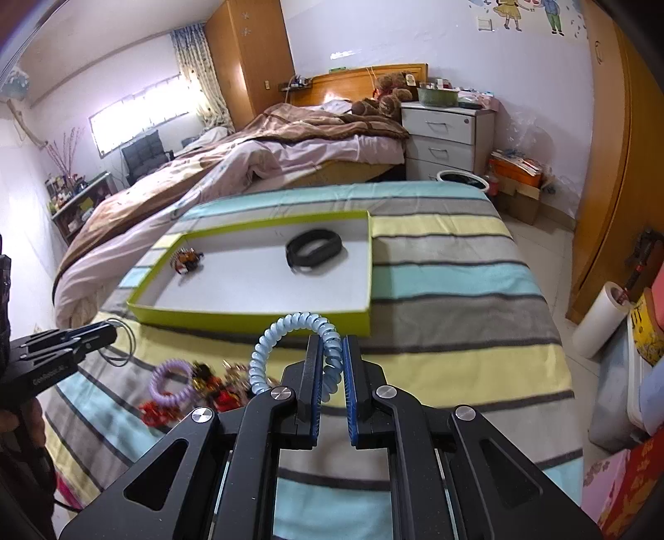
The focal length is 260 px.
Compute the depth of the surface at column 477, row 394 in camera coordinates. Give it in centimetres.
14.6 cm

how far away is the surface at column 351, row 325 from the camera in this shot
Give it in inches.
7.5 in

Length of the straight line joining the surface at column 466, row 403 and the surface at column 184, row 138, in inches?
125.8 in

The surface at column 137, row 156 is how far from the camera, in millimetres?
1850 mm

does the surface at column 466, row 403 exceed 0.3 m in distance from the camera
No

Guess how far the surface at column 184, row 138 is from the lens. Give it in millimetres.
2226 mm

